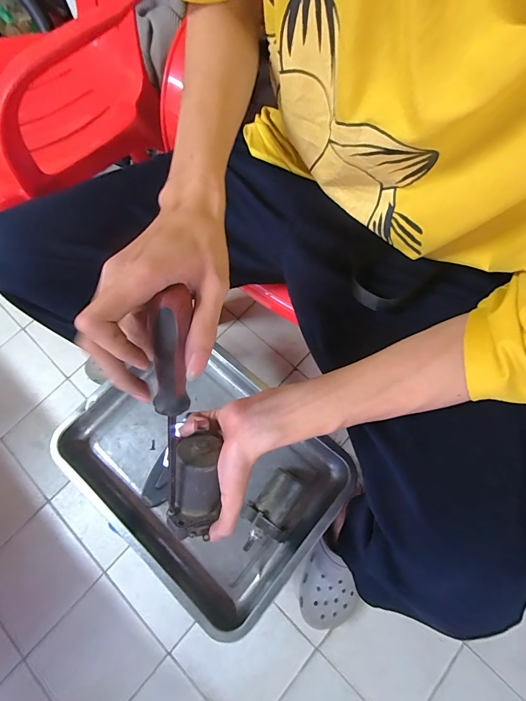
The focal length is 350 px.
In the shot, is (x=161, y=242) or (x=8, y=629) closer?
(x=161, y=242)

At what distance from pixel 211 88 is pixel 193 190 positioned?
108 mm

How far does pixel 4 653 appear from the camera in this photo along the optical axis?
705 mm

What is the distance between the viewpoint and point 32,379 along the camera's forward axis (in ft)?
2.963

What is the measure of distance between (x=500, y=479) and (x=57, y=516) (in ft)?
2.831

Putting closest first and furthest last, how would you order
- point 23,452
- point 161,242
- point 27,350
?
point 161,242 < point 23,452 < point 27,350

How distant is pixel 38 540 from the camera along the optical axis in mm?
773

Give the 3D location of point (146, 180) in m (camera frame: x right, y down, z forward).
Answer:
(-0.135, -0.198, 0.410)

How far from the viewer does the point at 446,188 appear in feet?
0.863

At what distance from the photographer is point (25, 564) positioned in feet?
2.492

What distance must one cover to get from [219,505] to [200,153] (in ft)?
1.074

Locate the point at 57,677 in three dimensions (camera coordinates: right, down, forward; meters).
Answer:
(-0.403, 0.642, 0.688)

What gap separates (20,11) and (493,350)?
1.465 metres

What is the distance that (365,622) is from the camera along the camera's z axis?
0.696 meters

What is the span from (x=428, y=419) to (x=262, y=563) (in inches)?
13.68

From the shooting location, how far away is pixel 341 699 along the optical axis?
661 millimetres

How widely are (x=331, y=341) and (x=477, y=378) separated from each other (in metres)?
0.159

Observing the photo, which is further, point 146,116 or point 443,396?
point 146,116

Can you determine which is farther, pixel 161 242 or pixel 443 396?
pixel 443 396

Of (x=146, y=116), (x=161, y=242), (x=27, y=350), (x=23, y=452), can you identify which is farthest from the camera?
(x=27, y=350)

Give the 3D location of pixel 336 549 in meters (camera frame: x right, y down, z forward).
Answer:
(0.122, 0.330, 0.580)

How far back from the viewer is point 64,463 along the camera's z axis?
527 mm

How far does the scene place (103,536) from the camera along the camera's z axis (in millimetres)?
765
